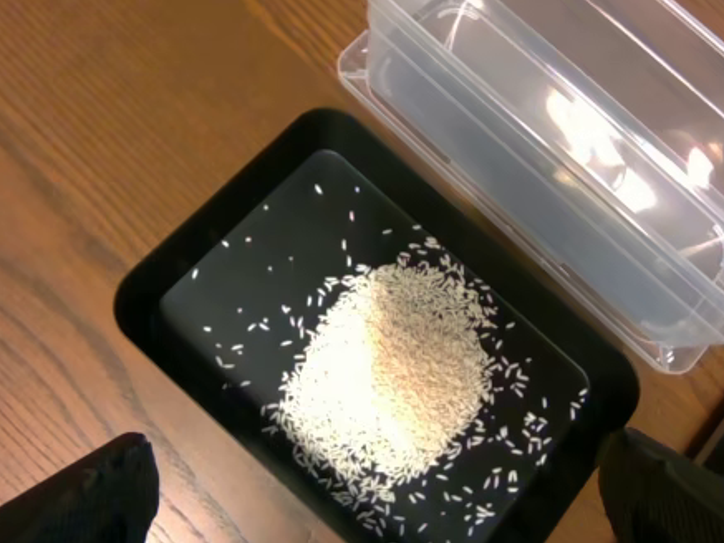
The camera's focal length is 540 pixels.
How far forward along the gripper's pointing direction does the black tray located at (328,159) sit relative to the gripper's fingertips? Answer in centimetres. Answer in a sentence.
The forward distance from the fingertips along the gripper's axis to the black tray located at (328,159) is 29.6 centimetres.
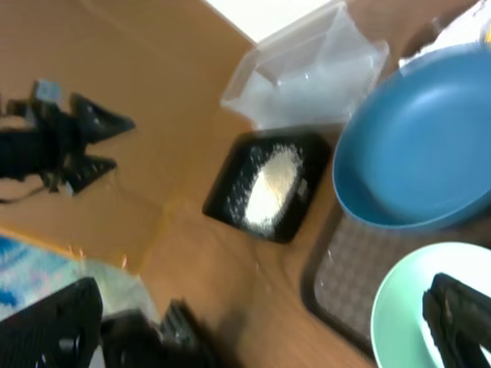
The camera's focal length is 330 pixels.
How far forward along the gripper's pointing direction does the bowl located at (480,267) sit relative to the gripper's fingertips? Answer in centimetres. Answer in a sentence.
The forward distance from the fingertips along the gripper's axis to the bowl located at (480,267) is 12.2 centimetres.
